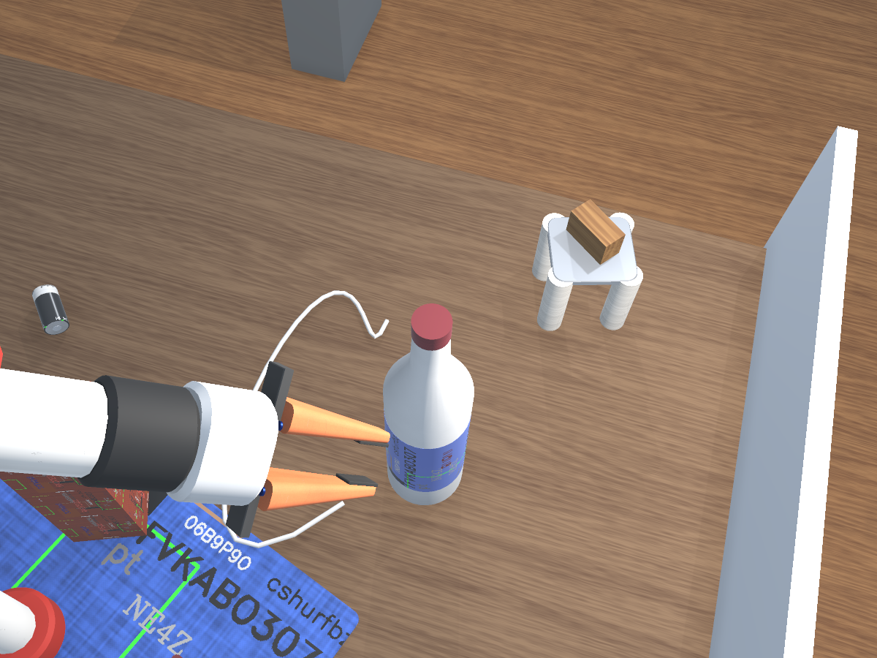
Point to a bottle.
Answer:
(427, 411)

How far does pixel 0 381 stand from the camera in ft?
1.208

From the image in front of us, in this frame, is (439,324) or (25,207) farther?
(25,207)

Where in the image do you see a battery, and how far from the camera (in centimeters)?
(50, 309), 95.3 centimeters

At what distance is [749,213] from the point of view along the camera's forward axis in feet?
6.918

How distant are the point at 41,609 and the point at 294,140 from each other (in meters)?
0.605

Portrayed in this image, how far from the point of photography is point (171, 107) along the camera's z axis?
1132 millimetres

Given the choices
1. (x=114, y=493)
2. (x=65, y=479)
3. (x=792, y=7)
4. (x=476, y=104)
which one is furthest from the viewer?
(x=792, y=7)

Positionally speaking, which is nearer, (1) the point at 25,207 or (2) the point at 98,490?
(2) the point at 98,490

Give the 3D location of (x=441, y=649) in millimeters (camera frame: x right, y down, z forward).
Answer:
(2, 294, 820)

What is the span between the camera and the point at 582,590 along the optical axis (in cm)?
85.0

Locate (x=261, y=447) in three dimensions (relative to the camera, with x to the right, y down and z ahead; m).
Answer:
(-0.086, 0.058, 0.434)

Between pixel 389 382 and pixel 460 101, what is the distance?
1.647 meters

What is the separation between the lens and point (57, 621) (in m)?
0.796

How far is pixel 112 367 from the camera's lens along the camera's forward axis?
3.118 ft

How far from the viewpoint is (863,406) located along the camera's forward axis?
186.9 cm

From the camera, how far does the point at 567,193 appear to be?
2.121 m

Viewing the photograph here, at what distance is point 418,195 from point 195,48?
4.900 ft

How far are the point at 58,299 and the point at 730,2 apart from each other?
2.114 m
